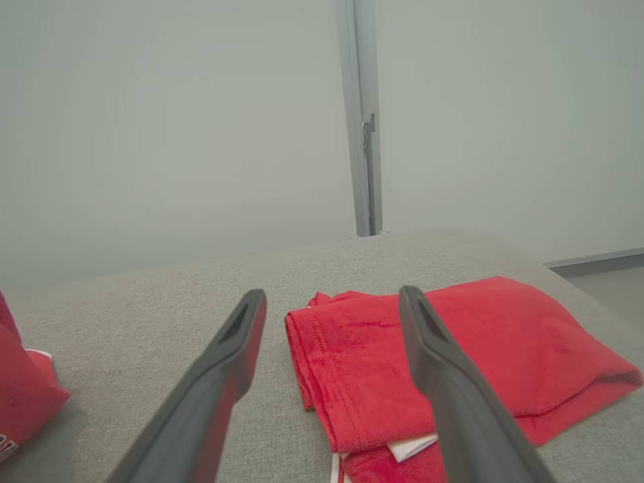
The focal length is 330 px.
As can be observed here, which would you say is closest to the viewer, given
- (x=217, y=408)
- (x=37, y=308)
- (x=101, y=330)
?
(x=217, y=408)

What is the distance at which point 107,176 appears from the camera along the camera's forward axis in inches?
28.09

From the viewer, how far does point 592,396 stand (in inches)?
7.65

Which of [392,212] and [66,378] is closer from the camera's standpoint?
[66,378]

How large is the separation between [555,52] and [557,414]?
0.78 meters

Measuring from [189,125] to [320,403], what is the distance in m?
0.65

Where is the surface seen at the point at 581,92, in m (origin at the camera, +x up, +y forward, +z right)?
(0.326, 0.728, 0.567)

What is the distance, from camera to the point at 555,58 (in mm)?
697

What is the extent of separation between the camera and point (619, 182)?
32.20 inches

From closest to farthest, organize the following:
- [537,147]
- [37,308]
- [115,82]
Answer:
1. [37,308]
2. [115,82]
3. [537,147]

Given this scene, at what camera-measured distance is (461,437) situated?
2.39 inches

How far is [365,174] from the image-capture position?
0.76 m

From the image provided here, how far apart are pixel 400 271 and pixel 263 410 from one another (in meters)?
0.22

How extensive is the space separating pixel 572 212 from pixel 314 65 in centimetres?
73.1

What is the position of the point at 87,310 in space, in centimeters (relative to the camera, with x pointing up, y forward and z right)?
(-7.9, 37.2, -26.8)

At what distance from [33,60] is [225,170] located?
387 mm

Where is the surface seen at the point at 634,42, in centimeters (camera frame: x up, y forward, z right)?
(42.4, 69.4, 66.1)

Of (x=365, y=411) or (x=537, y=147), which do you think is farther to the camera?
(x=537, y=147)

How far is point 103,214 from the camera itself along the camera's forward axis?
0.74 metres

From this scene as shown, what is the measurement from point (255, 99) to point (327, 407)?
635 millimetres

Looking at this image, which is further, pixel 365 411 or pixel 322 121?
pixel 322 121

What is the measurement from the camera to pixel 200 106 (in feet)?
2.23

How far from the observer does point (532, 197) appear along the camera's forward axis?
81.5cm
